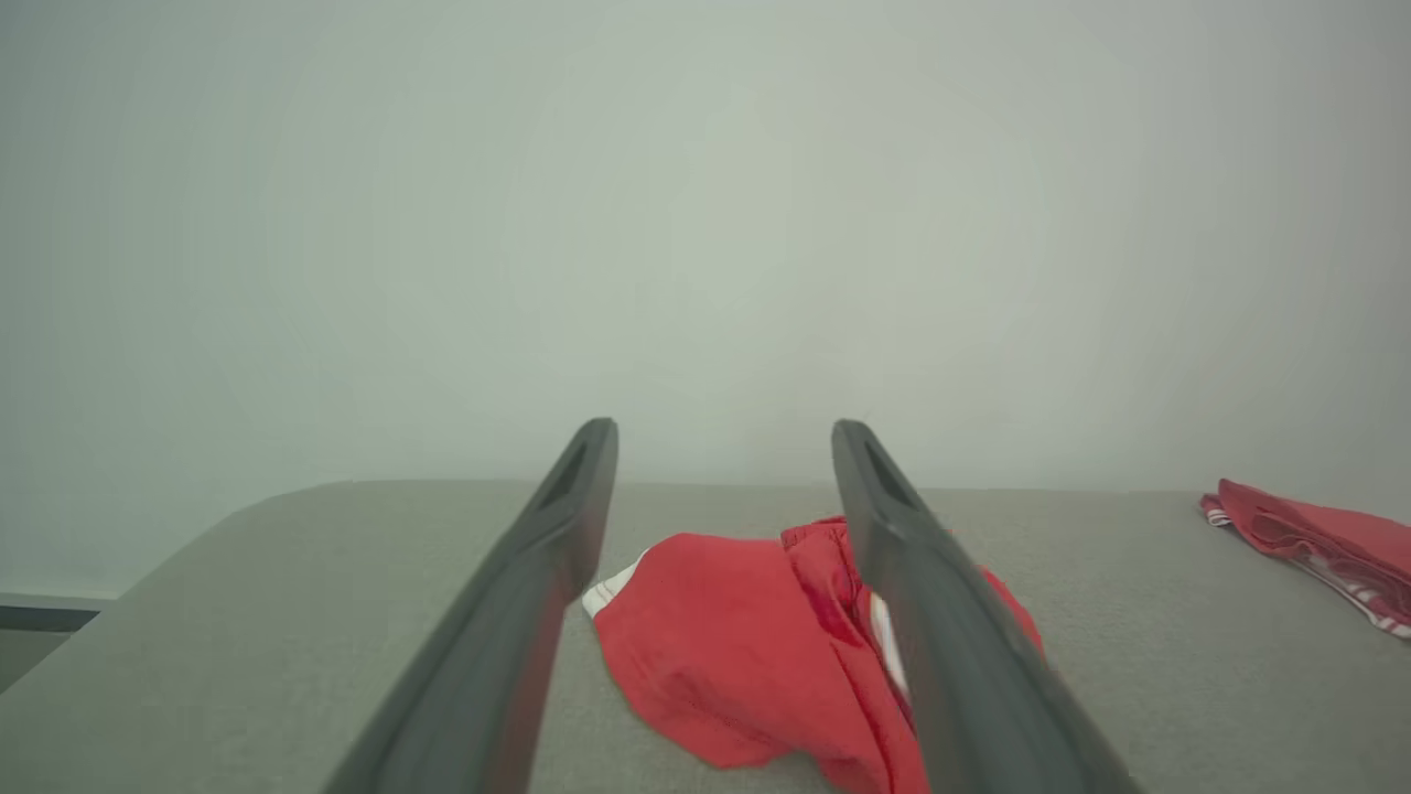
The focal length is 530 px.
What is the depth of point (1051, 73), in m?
0.539
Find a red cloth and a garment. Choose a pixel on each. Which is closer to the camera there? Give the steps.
Red cloth: pixel (742, 657), depth ~ 23.4 cm
Garment: pixel (1285, 527), depth ~ 41.5 cm
Comparison: 23.4 < 41.5
Closer: red cloth
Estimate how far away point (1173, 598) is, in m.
0.357
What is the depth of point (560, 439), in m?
0.634
